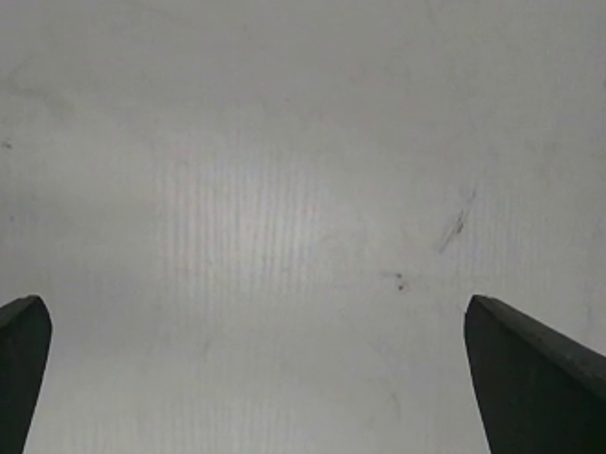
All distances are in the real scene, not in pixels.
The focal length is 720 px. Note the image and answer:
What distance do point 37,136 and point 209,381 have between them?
0.144m

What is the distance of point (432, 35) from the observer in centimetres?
38.8

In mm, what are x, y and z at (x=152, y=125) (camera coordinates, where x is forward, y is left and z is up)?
(339, 72, 48)

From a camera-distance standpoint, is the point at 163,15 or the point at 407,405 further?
the point at 407,405

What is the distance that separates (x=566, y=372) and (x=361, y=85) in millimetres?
287

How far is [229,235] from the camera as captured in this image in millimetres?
354

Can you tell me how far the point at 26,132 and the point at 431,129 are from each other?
207 mm

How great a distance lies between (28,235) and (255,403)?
139 mm

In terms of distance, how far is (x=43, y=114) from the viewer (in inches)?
12.68

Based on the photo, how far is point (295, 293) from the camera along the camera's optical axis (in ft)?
1.206

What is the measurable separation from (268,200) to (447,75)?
122 millimetres

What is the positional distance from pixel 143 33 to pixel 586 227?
273 millimetres

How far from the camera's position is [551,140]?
0.417 m

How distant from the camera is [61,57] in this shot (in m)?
0.324

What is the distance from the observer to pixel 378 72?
1.240ft

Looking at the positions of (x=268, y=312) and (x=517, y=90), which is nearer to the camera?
(x=268, y=312)

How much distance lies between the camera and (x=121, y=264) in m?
0.337

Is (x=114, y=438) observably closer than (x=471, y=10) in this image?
Yes

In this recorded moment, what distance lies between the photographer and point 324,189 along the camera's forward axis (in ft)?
1.214

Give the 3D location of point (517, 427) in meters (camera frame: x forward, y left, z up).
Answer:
(0.123, -0.036, -0.034)

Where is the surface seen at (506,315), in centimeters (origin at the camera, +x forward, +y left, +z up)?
(13.2, -3.7, -1.6)
